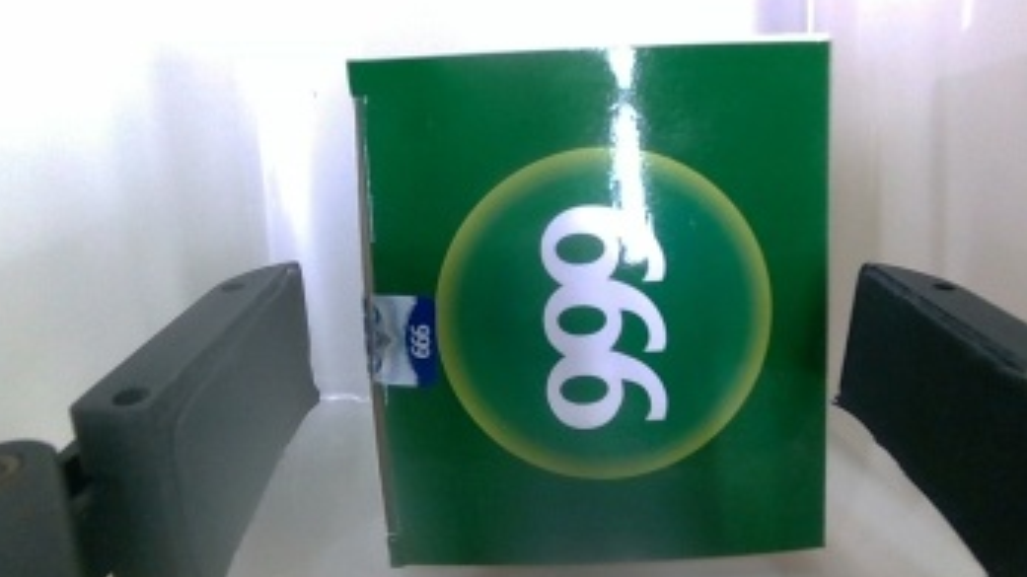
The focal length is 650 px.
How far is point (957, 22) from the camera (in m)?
0.179
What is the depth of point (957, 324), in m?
0.077
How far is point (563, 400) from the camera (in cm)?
8.4
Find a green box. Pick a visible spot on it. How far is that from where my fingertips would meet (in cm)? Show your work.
Where the fingertips would meet: at (570, 291), depth ≈ 11.2 cm
Green box: at (596, 179), depth ≈ 7.9 cm
Forward = object depth − fingertip depth = 7.9 − 11.2 = -3.3 cm
Right of the fingertips ≈ 0.1 cm
Down from the fingertips ≈ -1.6 cm
Total distance = √(forward² + right² + down²) = √((-3.3)² + 0.1² + (-1.6)²) = 3.7 cm
